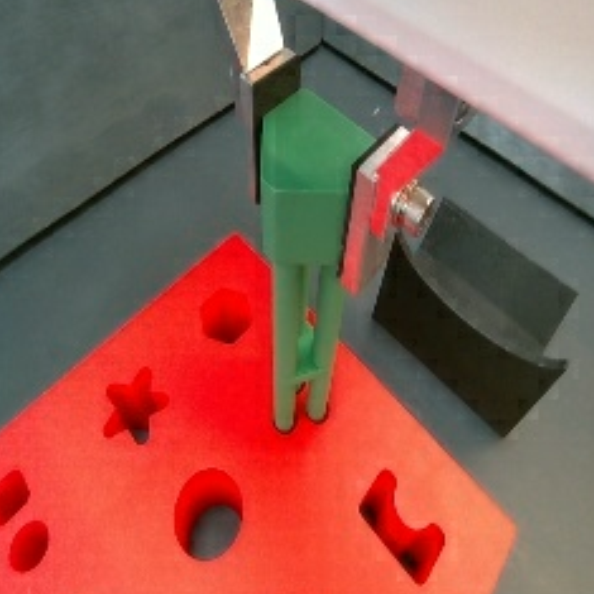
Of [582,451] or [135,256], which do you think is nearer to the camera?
[582,451]

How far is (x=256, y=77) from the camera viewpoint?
4.95 inches

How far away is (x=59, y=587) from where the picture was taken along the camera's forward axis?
183mm

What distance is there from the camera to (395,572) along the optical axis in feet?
0.651

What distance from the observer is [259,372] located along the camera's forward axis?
9.67 inches

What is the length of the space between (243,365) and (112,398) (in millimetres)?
81

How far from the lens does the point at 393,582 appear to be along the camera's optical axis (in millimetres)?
196

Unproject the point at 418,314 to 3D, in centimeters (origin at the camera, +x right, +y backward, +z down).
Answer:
(9.0, -29.7, 1.0)

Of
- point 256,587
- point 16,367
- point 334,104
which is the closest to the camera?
point 256,587

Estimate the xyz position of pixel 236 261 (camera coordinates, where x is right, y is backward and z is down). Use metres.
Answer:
(-0.044, -0.285, -0.019)

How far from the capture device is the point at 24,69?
1.075 ft

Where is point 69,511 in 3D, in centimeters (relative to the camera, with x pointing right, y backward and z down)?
(-11.7, -19.8, 8.3)

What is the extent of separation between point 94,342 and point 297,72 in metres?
0.241

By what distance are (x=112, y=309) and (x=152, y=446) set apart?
0.132 metres

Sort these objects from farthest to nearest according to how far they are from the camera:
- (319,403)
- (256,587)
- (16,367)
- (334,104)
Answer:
(334,104), (16,367), (319,403), (256,587)

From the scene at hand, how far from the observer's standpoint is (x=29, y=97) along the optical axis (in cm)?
33.0

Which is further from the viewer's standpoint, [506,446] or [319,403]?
[506,446]

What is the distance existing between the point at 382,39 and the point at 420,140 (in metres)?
0.031

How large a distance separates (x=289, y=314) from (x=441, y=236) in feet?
0.787

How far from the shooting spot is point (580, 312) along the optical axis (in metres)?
0.353

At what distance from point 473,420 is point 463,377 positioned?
0.027m

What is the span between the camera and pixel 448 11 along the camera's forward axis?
66mm

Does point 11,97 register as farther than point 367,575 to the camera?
Yes
